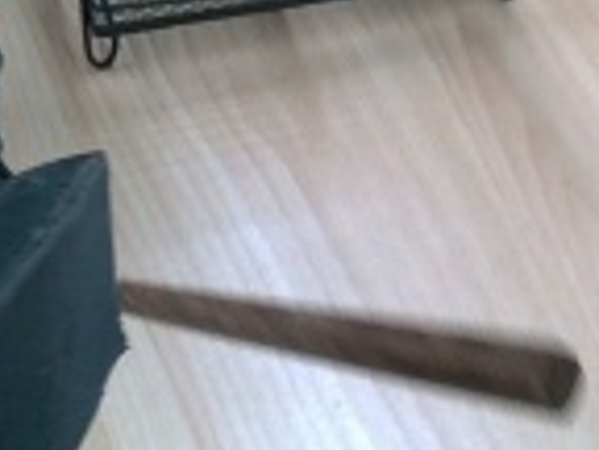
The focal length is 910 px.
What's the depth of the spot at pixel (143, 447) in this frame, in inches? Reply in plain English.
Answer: Looking through the camera, the spot at pixel (143, 447) is about 12 inches away.
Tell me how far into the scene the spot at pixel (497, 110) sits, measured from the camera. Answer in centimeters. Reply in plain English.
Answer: The distance from the camera to the spot at pixel (497, 110) is 38 centimeters.
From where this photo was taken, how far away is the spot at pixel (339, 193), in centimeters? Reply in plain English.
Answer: In camera coordinates, the spot at pixel (339, 193) has a depth of 35 centimeters.
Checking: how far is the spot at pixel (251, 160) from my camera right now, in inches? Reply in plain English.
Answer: The spot at pixel (251, 160) has a depth from the camera of 14 inches.
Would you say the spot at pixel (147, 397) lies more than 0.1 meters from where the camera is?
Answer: yes
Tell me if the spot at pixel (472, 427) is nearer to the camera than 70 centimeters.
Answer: yes
